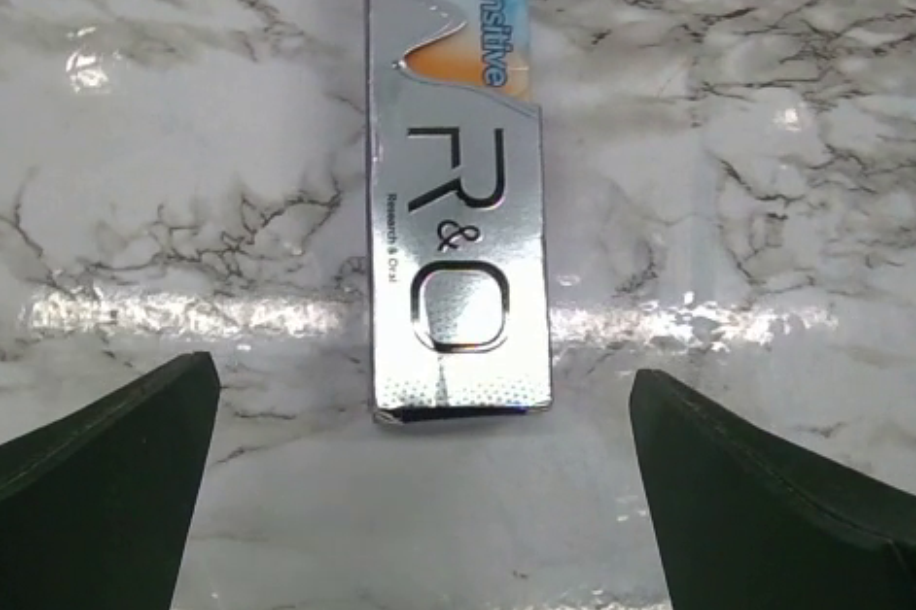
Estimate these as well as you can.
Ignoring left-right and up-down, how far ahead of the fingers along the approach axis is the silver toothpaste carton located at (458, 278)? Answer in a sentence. Projected onto the approach axis, the distance from the fingertips to the silver toothpaste carton located at (458, 278) comes to 47 millimetres.
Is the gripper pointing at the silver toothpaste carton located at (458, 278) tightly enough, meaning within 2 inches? Yes
